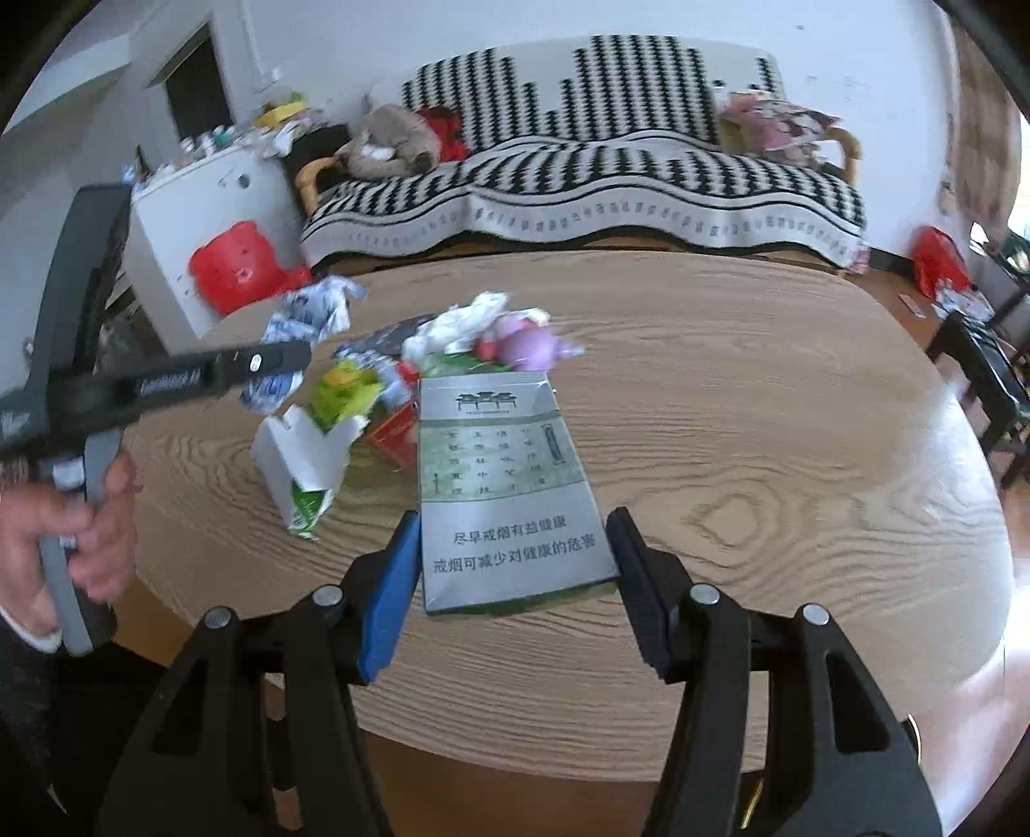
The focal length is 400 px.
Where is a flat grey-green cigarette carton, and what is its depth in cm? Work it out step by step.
Location: (501, 477)
Endpoints: (419, 497), (585, 475)
Apparent span = √((585 - 419)² + (497 - 475)²) = 167 px
Actual span ≈ 5.2 cm
Distance = focal length · actual span / apparent span = 400 · 5.2 / 167 = 12.5 cm
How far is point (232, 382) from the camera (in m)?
0.13
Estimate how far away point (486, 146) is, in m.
1.17
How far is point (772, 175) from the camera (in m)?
0.68
